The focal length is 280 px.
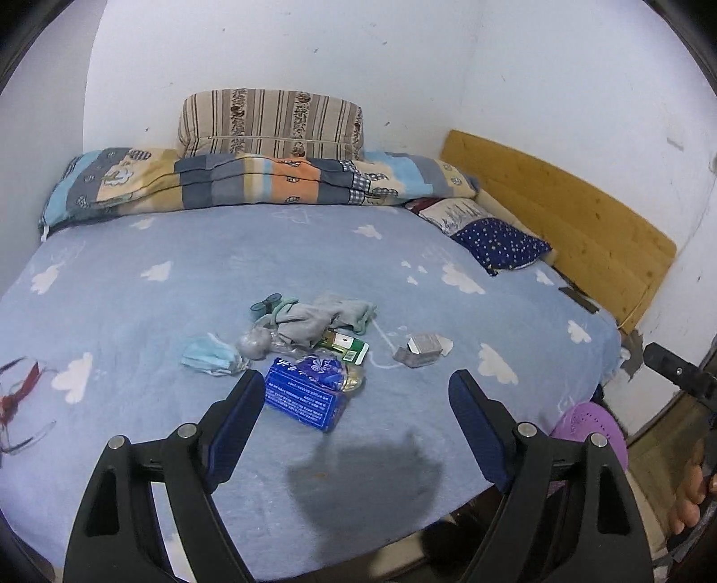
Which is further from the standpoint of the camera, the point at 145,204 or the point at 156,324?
the point at 145,204

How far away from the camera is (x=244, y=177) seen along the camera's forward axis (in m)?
0.78

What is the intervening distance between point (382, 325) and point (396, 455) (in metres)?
0.24

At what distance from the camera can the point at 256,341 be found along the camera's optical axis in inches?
14.12

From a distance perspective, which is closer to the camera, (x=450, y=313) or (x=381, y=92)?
(x=450, y=313)

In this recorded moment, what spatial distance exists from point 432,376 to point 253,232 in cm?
56.9

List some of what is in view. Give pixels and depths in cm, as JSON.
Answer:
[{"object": "bed", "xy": [135, 314], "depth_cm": 36.3}]

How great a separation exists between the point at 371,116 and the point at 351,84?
0.666 feet

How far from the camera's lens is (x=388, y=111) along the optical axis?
115.6cm

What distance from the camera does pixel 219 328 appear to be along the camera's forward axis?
1.295 ft

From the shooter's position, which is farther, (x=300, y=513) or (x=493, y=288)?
(x=493, y=288)

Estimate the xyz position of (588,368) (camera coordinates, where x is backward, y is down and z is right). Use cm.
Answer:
(-49.6, 17.5, 58.1)

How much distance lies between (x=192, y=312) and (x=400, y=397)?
14.23 inches

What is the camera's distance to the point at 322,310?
1.390ft

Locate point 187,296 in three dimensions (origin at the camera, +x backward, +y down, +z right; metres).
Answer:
(-0.434, -0.004, -0.310)

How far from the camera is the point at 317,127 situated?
3.145 ft

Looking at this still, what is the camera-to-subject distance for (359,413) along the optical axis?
1.097 feet

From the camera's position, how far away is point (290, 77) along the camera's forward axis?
34.71 inches
